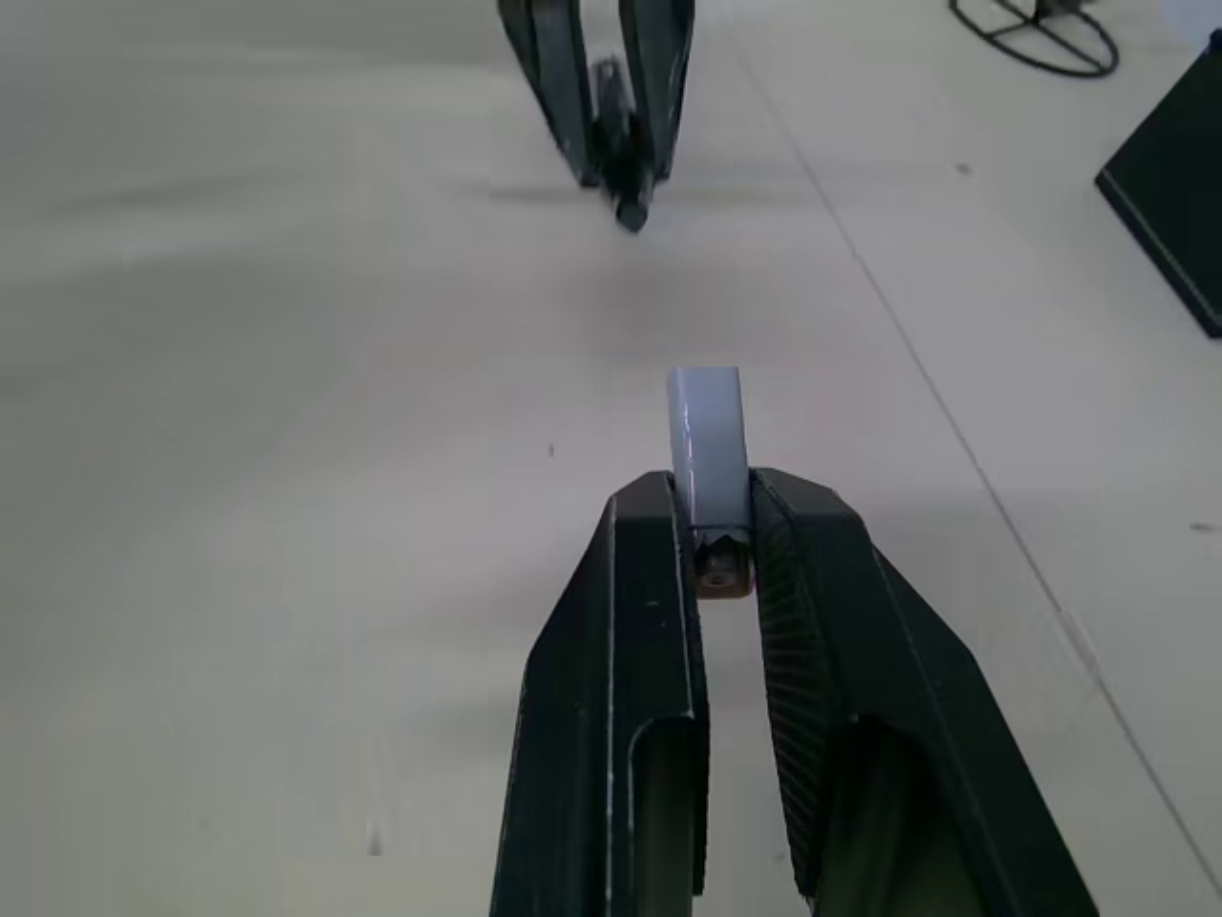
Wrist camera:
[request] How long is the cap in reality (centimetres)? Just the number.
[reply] 3.1
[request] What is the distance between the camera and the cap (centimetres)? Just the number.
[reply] 9.6
